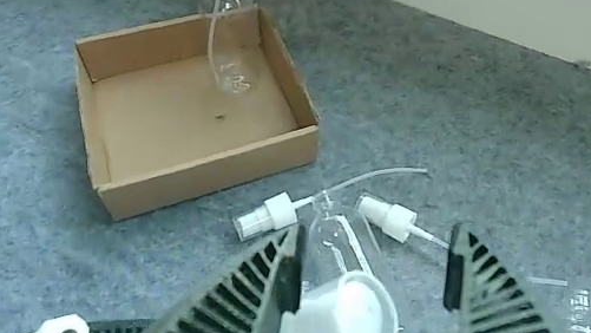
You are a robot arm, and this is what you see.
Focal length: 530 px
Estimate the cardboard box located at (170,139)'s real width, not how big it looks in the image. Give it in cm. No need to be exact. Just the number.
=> 16
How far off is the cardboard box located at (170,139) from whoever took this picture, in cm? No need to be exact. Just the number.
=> 42
